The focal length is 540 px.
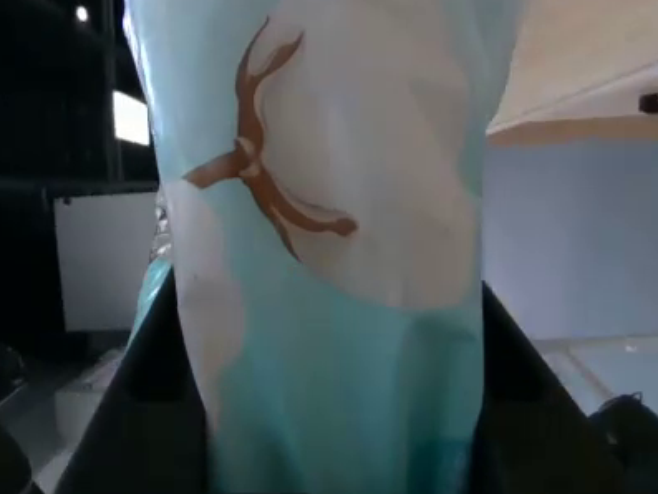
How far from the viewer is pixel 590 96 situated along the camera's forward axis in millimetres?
524

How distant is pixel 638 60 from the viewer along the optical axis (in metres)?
0.413

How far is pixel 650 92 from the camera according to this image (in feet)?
1.696

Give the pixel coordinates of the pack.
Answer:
[330, 213]

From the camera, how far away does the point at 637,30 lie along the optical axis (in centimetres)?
41.3

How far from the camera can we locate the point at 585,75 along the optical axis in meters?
0.501

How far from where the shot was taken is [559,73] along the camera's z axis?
566 millimetres
